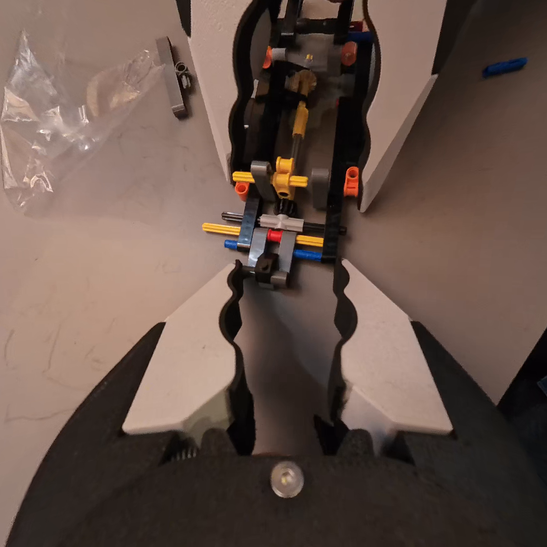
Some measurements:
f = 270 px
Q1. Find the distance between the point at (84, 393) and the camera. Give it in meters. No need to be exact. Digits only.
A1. 0.15

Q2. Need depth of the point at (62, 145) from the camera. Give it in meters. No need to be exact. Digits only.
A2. 0.18

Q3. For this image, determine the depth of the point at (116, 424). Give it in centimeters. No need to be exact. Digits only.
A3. 6

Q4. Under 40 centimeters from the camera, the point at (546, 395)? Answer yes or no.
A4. Yes.

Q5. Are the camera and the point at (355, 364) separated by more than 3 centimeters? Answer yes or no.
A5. Yes.

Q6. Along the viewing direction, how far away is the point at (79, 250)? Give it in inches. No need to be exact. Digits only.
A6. 7

